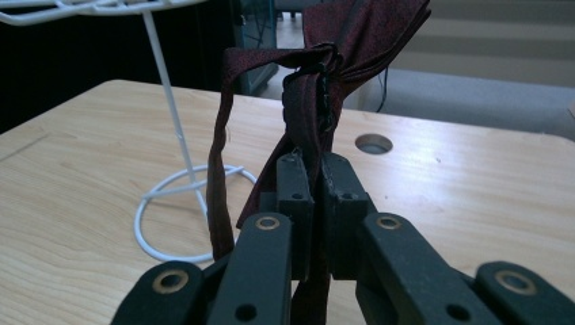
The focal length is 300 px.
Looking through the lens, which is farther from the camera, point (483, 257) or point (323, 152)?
point (483, 257)

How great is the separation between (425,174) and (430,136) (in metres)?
0.084

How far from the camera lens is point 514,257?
0.252 meters

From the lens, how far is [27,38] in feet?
2.514

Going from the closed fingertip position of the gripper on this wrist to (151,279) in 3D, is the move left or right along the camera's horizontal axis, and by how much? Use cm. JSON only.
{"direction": "left", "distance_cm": 3.5}

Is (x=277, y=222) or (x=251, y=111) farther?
(x=251, y=111)

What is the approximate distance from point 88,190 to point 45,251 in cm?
8.4

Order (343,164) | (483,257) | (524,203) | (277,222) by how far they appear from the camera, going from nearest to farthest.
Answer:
1. (277,222)
2. (343,164)
3. (483,257)
4. (524,203)

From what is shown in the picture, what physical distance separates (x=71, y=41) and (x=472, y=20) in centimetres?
131.8

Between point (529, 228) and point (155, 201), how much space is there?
14.83 inches

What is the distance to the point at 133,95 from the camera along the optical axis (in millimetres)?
541

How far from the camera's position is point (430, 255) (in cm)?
6.1

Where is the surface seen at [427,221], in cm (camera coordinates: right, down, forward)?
(13.9, 5.7, 28.7)

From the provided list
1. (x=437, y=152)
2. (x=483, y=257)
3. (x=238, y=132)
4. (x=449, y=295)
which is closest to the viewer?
(x=449, y=295)

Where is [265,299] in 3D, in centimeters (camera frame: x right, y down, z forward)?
(-0.4, 2.3, 5.0)

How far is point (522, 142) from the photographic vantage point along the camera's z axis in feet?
1.230

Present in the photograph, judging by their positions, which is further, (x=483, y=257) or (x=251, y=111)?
(x=251, y=111)

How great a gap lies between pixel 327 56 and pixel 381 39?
1.10 inches

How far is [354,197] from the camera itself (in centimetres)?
7.8

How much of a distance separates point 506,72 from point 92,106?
130.8 cm

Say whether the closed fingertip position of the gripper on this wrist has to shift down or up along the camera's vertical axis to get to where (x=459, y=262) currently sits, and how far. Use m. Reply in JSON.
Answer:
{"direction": "down", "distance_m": 0.077}

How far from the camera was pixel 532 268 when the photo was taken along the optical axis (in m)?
0.243

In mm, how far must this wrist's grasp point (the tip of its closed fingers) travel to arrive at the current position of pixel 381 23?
72

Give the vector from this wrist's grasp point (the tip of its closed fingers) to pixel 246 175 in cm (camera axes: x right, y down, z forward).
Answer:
(-5.6, 0.6, 23.1)

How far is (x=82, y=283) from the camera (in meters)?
0.252

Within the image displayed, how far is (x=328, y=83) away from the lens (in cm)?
10.9

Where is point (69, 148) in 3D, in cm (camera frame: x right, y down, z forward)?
(-31.1, -2.2, 42.0)
